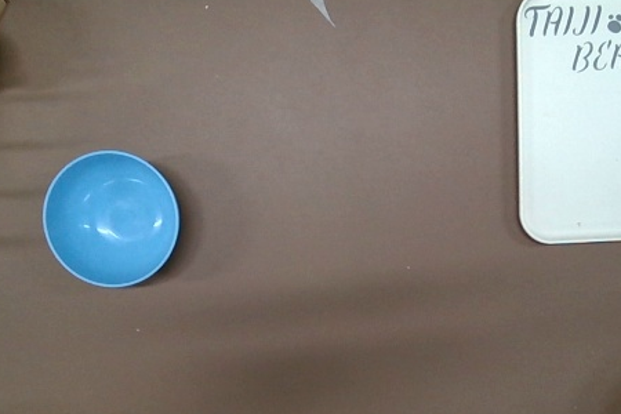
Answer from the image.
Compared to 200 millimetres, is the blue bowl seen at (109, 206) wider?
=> Nope.
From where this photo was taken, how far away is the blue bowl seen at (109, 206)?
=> It's about 557 millimetres away.
